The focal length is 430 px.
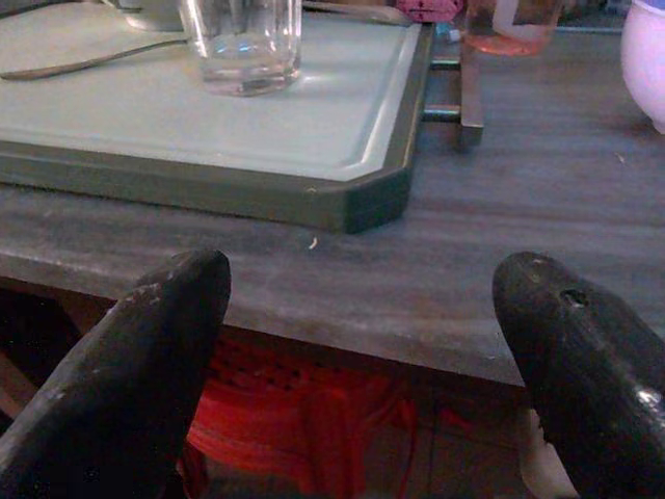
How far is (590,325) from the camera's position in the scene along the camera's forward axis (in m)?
0.07

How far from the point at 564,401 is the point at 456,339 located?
2.63 inches

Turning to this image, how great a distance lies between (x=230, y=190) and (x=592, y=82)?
27.4 centimetres

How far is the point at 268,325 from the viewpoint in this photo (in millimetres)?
153

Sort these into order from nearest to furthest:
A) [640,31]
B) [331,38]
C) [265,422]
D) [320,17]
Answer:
[640,31] → [331,38] → [320,17] → [265,422]

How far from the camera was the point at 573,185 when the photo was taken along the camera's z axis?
0.657 feet

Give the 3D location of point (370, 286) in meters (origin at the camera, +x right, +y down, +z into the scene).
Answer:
(0.012, 0.014, 0.156)

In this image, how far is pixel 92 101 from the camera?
0.749ft

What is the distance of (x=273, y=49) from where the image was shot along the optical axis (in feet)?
0.75

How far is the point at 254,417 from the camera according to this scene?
40.6 cm

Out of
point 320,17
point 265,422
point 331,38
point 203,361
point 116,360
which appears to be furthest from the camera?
point 265,422

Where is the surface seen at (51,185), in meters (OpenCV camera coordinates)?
(-0.131, -0.029, 0.192)

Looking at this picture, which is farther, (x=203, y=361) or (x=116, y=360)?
(x=203, y=361)

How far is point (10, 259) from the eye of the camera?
0.17 meters

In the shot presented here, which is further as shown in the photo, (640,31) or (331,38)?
(331,38)

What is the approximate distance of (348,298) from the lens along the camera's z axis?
0.498ft

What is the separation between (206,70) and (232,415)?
1.040 ft

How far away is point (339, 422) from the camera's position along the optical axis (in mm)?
416

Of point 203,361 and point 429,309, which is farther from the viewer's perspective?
point 429,309

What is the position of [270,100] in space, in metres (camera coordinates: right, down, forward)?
(-0.036, -0.081, 0.230)

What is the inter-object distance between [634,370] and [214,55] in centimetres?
22.8

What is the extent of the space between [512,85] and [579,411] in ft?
0.92

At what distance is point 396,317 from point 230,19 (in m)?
0.17
